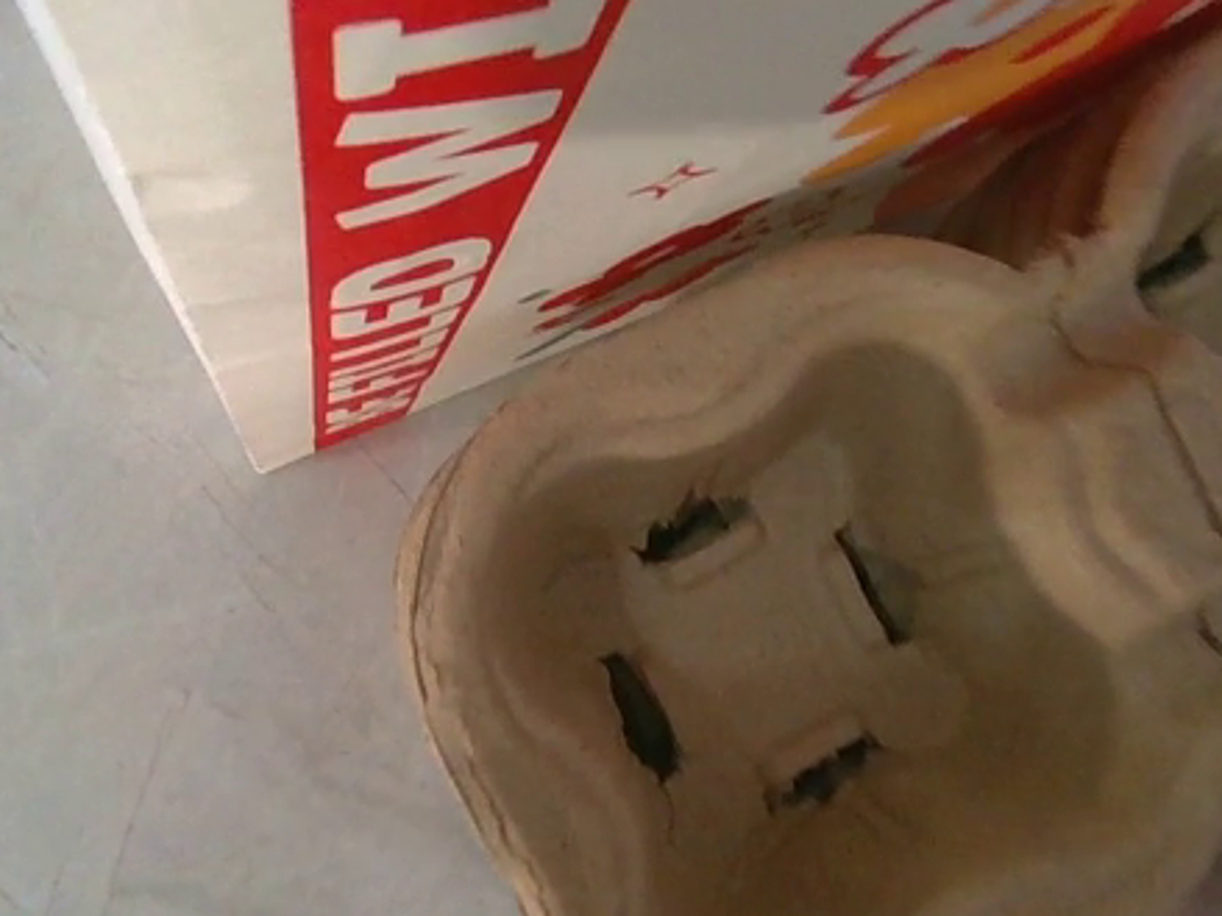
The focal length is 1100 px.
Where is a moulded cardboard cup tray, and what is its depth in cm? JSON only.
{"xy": [825, 652], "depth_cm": 18.6}
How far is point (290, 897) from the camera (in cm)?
22.4
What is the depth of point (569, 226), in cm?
11.2
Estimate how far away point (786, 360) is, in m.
0.15
